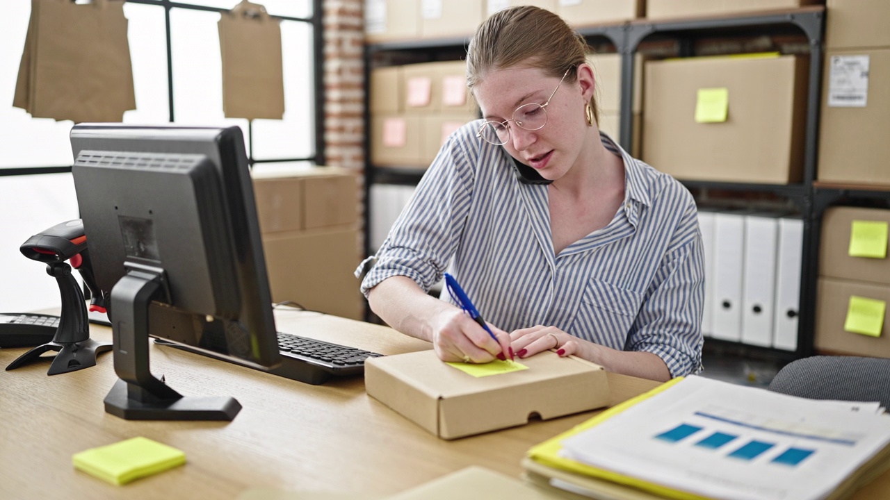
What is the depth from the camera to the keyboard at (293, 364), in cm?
124.4
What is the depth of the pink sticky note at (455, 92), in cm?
340.2
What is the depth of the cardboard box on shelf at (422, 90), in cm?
352.0
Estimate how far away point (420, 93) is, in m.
3.532
